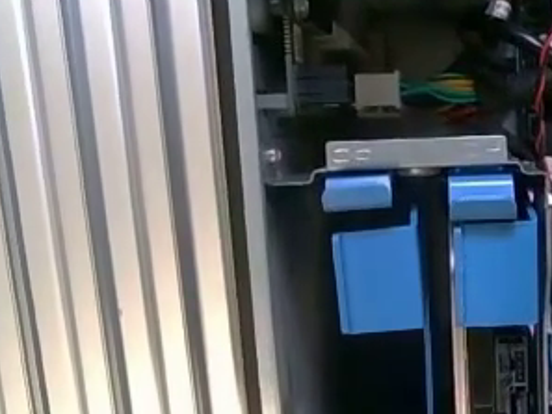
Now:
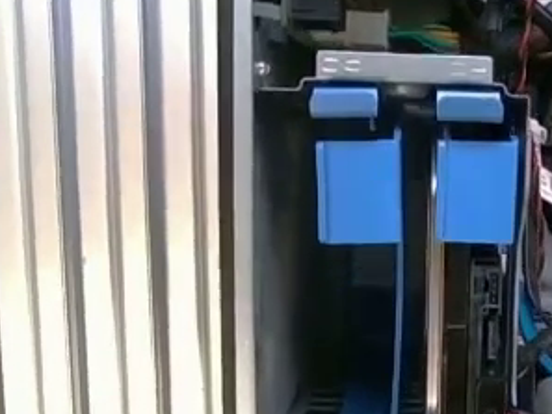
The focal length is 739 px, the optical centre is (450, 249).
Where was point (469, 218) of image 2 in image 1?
[490, 304]
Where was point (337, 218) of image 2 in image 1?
[358, 310]
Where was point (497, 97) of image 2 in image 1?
[510, 182]
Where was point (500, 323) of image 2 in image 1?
[529, 395]
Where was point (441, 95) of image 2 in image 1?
[453, 184]
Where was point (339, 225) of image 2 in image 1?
[360, 317]
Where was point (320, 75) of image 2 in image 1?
[331, 166]
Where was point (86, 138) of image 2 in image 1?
[112, 195]
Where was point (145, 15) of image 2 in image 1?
[160, 69]
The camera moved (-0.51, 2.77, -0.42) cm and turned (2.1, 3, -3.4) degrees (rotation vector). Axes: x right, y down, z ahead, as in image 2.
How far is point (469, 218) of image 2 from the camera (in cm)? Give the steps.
Match in image 1: (490, 304)
Lens distortion: small
With the camera's turn undone = (490, 304) rotated by (-2.1, -3, 3.4) degrees = (447, 332)
Shift in y = 332 - 218 = 114 px
Pixels from centre = 332 - 249 = 83 px
Depth = (focal length * move down - pixels from centre * move ahead) / shift = (739 * 2.77 - 83 * (-0.42)) / 114 = (2047.03 - (-34.86)) / 114 = 2081.89 / 114 = 18.3 cm
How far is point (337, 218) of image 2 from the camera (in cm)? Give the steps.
Match in image 1: (358, 310)
Lens distortion: small
With the camera's turn undone = (358, 310) rotated by (-2.1, -3, 3.4) degrees = (314, 331)
Shift in y = 331 - 218 = 113 px
Pixels from centre = 331 - 249 = 82 px
Depth = (focal length * move down - pixels from centre * move ahead) / shift = (739 * 2.77 - 82 * (-0.42)) / 113 = (2047.03 - (-34.44)) / 113 = 2081.47 / 113 = 18.4 cm
